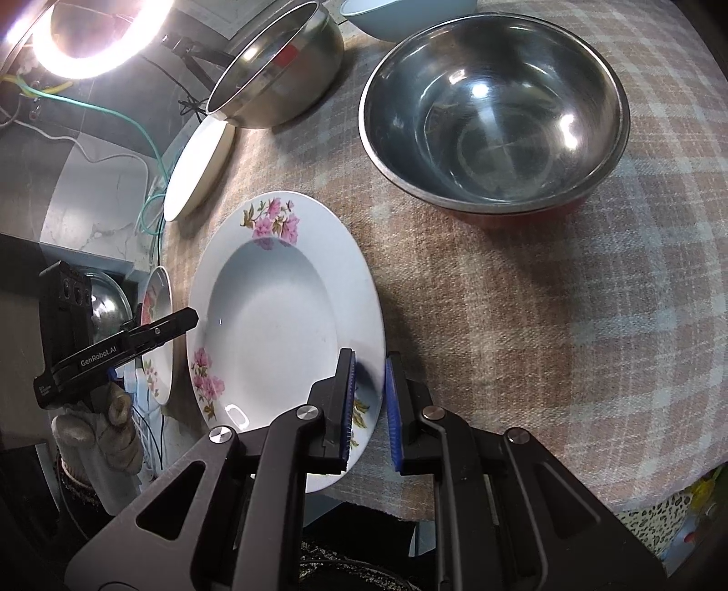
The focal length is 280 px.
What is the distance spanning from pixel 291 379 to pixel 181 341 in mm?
168

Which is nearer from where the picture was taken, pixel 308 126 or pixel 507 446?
pixel 507 446

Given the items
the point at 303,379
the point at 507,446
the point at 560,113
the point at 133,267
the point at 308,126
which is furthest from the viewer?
the point at 133,267

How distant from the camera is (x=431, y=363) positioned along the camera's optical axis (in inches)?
5.19

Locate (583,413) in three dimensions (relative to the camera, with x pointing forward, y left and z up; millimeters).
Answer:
(89, -99, -57)

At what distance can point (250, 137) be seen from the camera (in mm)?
267

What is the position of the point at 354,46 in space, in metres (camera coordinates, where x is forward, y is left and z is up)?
(0.205, 0.012, 0.243)

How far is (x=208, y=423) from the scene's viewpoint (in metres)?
0.191

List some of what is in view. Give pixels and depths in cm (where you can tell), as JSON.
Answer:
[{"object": "steel bowl", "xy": [278, 64], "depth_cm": 14.1}, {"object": "white plate", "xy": [198, 173]}, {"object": "red bowl", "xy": [492, 114], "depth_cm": 11.1}]

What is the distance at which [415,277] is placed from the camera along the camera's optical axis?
142mm

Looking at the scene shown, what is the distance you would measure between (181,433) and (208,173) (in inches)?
15.41

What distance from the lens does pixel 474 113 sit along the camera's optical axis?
115 millimetres

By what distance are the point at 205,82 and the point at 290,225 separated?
0.371 m

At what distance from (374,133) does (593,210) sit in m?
0.108

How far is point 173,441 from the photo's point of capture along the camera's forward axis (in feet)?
1.188

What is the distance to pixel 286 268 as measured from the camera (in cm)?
18.0

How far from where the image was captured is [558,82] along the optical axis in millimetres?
76

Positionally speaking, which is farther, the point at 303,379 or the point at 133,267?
the point at 133,267
